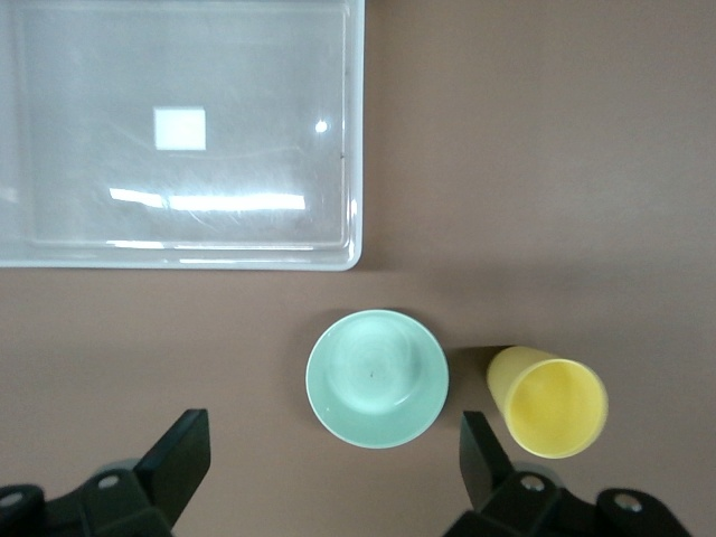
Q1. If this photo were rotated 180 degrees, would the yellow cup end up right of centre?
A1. no

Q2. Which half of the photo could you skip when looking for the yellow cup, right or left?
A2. left

